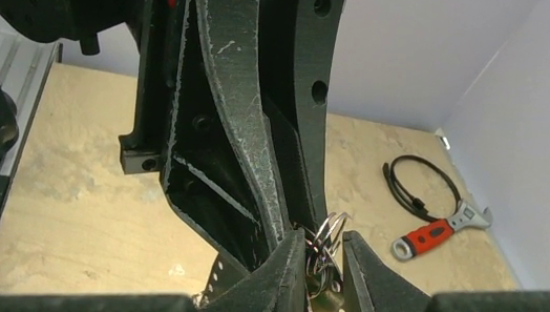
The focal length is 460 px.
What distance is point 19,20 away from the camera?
0.272 meters

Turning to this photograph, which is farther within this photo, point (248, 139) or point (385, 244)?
point (385, 244)

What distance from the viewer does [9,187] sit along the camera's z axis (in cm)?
54.5

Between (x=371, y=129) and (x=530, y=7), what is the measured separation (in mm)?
368

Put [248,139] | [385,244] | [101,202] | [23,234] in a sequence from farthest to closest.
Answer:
[385,244], [101,202], [23,234], [248,139]

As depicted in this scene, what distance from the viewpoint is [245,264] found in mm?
174

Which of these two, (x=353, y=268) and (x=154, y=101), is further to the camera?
(x=154, y=101)

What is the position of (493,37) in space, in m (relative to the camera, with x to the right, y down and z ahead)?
(0.413, -0.224, 0.810)

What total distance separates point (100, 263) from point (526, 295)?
20.89 inches

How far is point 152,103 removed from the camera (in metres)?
0.192

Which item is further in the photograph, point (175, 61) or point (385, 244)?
point (385, 244)

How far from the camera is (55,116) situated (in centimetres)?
63.6

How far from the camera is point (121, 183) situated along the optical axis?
1.942ft

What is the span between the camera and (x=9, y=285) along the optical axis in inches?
18.47

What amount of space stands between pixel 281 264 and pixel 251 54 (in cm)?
8.3

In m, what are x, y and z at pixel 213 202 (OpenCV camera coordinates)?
(-0.024, 0.019, 0.189)

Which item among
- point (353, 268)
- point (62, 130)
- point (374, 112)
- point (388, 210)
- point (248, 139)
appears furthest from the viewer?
point (374, 112)

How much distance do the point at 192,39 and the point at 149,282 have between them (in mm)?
405

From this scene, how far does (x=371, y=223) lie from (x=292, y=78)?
0.547 m

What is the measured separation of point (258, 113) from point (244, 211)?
3.6 centimetres

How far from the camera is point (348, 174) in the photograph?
29.43 inches

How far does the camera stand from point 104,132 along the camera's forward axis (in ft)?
2.103

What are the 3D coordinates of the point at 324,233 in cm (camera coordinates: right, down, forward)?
(1.9, 2.8, 16.6)
